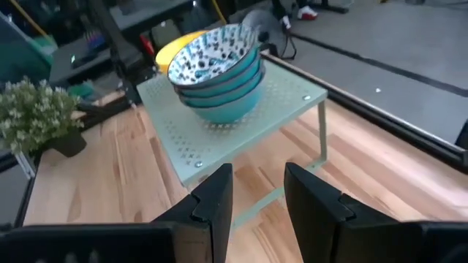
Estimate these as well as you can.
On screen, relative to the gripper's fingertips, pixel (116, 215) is lower.
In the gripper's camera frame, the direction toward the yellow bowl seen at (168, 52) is up.
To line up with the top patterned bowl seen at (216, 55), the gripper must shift left.
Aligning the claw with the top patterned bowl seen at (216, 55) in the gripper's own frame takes 42 millimetres left and 39 millimetres up.
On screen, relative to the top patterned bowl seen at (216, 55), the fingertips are lower.
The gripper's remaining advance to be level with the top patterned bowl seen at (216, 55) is 264 millimetres.
